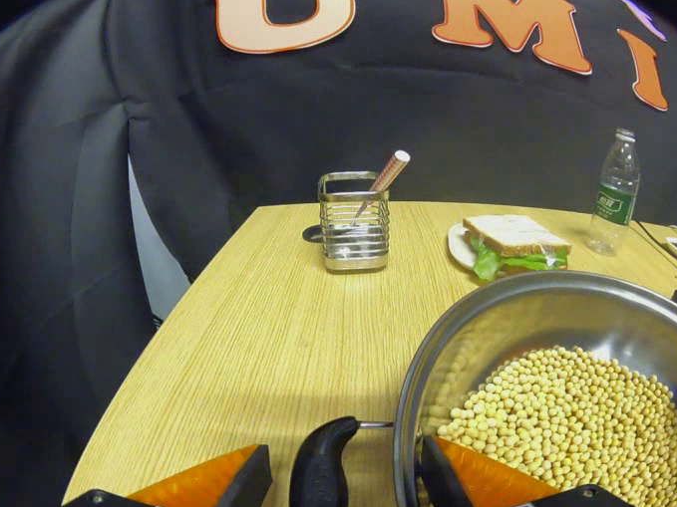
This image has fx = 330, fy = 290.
Operator: What depth does the camera see the spot at 403,473 at, in m? Digits only.
Robot: 0.092
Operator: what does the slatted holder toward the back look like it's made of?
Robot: It looks like shiny metal, probably stainless steel.
Operator: How far away does the spot at 355,367 sit from the point where this was shot, in m? Digits only.
Robot: 0.225
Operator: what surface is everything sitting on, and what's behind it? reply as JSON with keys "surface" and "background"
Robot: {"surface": "light wood-grain table", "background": "black fabric with orange letters"}
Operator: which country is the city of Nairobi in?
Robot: Kenya
Operator: What's the depth to the steel pot at 574,309, in m? Digits only.
Robot: 0.199
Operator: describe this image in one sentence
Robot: A gripper with orange pads is at a metal bowl or pan of yellowish beans on a wooden table, with a sandwich, a plastic bottle and a metal holder further back.
Operator: What's the 3D distance the spot at 257,135 to the steel pot at 574,309, in m? Digits only.
Robot: 0.668
